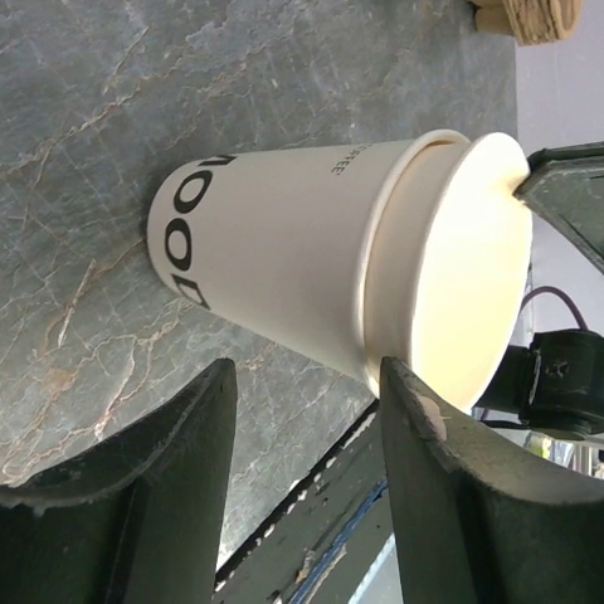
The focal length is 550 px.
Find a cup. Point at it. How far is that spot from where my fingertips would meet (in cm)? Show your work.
Where the fingertips would meet: pixel (305, 371), depth ≈ 14.9 cm
Cup: pixel (276, 223), depth ≈ 16.9 cm
Ahead = object depth − fingertip depth = 16.9 − 14.9 = 2.0 cm
Right of the fingertips ≈ -0.9 cm
Down from the fingertips ≈ -4.3 cm
Straight-line distance = √(ahead² + right² + down²) = √(2.0² + (-0.9)² + (-4.3)²) = 4.8 cm
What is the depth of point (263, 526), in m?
0.308
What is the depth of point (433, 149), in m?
0.155
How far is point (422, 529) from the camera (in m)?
0.090
